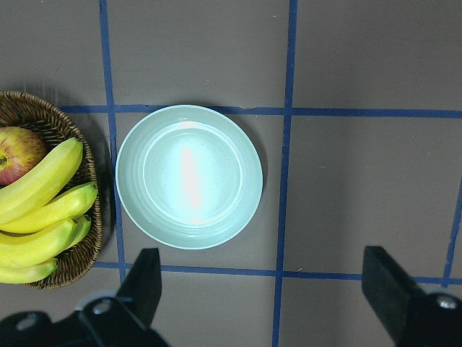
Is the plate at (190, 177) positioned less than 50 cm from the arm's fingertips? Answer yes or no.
yes
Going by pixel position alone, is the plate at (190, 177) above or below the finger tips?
above
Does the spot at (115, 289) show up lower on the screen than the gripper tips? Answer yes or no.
yes
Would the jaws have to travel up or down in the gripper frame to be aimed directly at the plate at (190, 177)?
down
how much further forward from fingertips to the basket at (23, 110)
29.9 cm
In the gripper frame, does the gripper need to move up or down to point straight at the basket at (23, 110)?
up
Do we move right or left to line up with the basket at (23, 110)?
left
